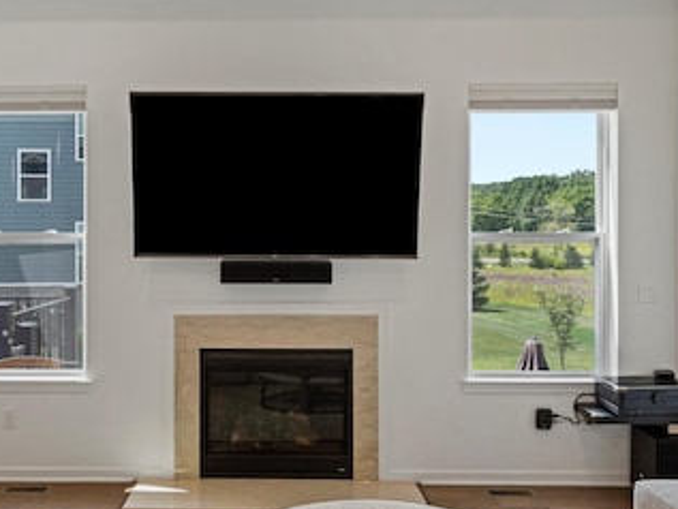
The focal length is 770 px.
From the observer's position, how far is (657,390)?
4.18 meters

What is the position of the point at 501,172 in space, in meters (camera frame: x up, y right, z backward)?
(0.47, 0.91, -4.49)

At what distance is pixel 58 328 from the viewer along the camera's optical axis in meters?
4.34

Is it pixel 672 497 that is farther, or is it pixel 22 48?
pixel 22 48

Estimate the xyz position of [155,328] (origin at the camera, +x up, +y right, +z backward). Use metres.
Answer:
(-0.42, -1.04, -4.25)

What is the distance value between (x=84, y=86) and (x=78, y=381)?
1665 millimetres

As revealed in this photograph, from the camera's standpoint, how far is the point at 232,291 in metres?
4.30

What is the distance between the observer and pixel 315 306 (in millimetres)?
4328

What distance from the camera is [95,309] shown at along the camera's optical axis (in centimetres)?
422

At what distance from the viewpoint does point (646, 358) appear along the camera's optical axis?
4.48 m

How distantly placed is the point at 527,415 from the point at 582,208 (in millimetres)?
1224

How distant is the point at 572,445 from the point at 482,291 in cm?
97

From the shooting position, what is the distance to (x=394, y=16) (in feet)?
14.0

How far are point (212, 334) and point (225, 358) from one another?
0.15m

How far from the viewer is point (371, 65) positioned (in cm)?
428

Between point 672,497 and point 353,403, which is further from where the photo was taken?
point 353,403

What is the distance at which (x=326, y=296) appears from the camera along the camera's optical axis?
4329 mm

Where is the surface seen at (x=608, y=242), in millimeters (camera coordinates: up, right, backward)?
(71, 1515, -4554)

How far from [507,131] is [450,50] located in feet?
1.89

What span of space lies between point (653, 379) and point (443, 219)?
4.65 feet
